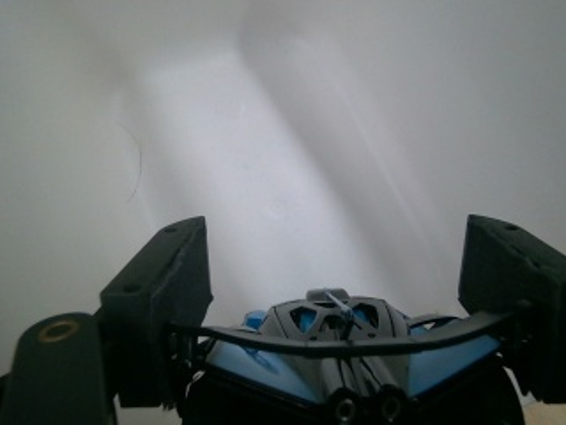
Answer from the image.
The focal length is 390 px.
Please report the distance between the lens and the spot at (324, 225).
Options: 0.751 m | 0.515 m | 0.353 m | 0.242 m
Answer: 0.242 m
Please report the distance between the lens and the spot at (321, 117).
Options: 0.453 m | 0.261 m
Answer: 0.261 m
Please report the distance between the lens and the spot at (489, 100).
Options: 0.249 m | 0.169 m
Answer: 0.169 m
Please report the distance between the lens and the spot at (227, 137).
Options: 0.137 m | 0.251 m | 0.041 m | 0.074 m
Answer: 0.251 m
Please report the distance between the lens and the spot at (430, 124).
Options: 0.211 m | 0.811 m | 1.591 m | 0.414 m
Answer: 0.211 m
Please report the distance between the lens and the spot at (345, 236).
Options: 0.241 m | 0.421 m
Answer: 0.241 m
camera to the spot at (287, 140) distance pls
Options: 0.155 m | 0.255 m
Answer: 0.255 m
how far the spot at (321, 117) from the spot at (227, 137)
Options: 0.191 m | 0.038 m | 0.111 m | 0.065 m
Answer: 0.065 m
